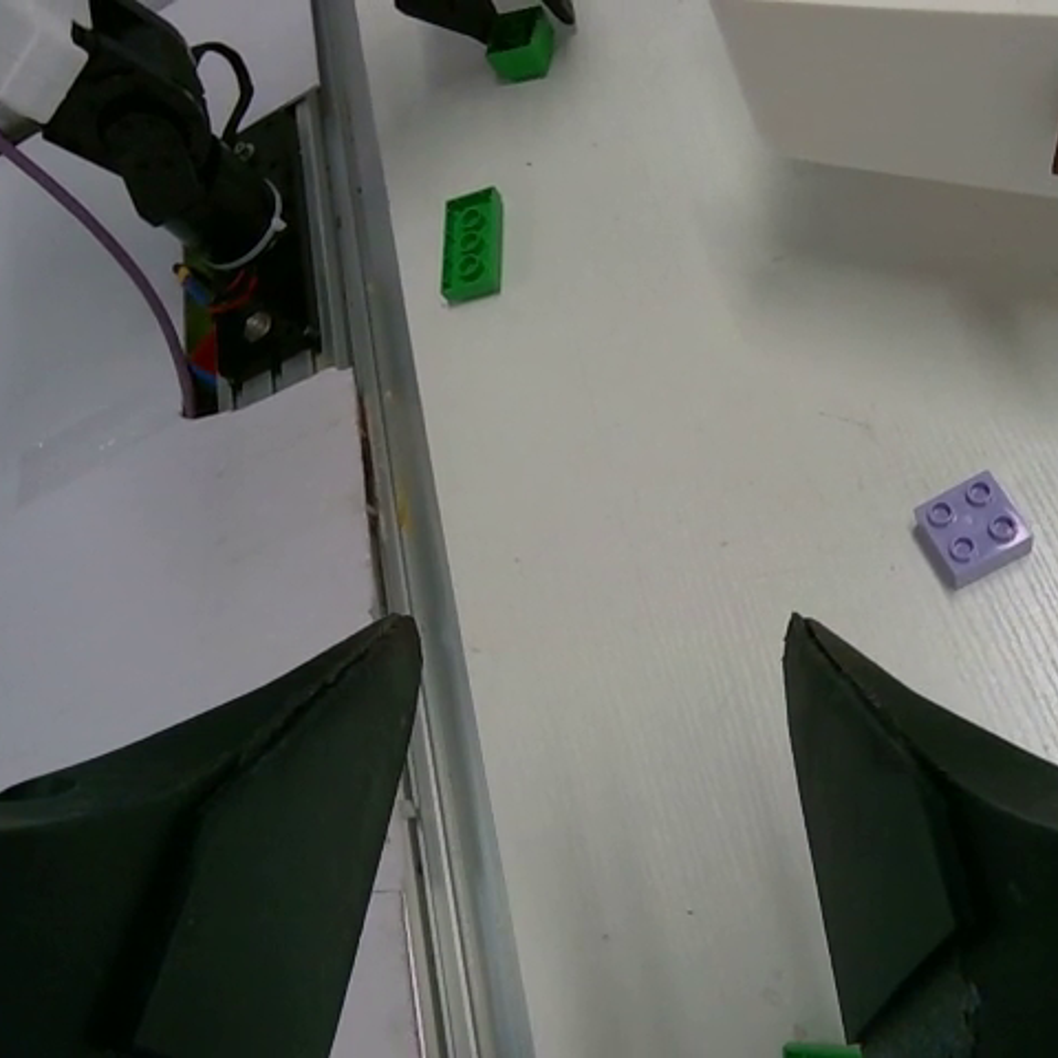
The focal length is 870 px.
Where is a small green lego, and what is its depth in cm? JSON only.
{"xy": [521, 38], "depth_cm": 50.1}
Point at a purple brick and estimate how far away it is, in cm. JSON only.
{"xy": [973, 530], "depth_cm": 32.2}
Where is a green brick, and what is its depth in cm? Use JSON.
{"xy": [472, 247], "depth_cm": 47.6}
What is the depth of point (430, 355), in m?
0.477
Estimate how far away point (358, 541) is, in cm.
44.7
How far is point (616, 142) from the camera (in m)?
0.477
